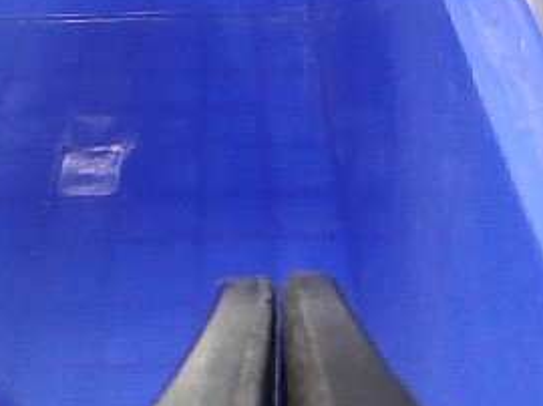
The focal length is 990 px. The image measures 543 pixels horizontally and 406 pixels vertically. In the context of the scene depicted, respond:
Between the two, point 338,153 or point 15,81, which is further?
point 15,81

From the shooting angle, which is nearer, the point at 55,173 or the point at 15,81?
the point at 55,173

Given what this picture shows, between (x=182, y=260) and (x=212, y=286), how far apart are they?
2.0cm

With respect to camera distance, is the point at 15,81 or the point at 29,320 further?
the point at 15,81

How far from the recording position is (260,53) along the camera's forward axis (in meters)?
0.52

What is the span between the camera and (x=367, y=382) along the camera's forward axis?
0.303 ft

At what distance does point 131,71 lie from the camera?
0.51 metres

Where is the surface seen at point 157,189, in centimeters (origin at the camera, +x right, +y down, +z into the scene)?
(-4.9, -0.6, 43.3)

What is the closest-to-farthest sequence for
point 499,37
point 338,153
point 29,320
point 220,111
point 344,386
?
point 344,386, point 499,37, point 29,320, point 338,153, point 220,111

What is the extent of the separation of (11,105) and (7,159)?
0.04 metres

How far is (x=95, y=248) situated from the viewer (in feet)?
1.33

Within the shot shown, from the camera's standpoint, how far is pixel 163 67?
1.662ft

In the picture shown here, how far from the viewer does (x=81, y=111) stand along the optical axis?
0.48m

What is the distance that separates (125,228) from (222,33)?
159mm

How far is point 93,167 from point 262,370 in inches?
14.13

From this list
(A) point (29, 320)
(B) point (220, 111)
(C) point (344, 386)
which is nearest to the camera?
(C) point (344, 386)

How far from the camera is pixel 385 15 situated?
0.978ft

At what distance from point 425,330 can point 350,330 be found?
0.508 feet

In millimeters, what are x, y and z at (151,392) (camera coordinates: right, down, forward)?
(-41, 64, 349)

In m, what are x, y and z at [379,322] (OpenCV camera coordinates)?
(0.034, 0.038, 0.324)

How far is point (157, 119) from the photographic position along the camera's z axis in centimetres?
47.2

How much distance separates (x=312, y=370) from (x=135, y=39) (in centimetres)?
45.3

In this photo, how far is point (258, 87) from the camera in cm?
49.2
